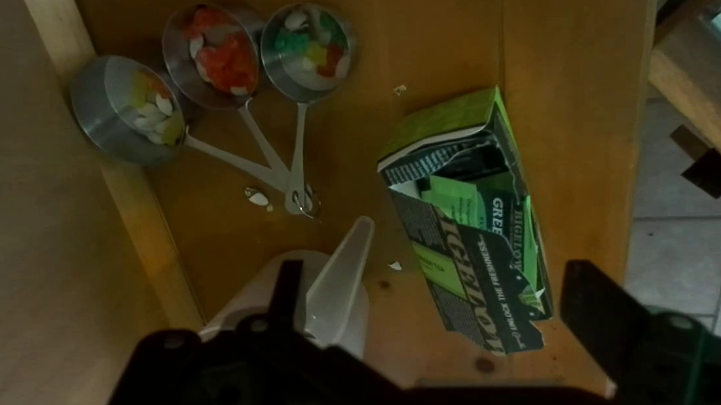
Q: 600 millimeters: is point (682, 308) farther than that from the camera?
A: Yes.
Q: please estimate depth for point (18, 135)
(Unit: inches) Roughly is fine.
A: About 13 inches.
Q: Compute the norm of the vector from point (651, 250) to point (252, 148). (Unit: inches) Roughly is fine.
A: About 48 inches.
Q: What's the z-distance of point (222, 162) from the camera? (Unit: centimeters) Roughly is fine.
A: About 41 centimeters.
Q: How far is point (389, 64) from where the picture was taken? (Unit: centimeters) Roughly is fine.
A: About 34 centimeters.
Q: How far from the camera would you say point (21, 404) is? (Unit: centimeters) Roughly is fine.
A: About 31 centimeters.
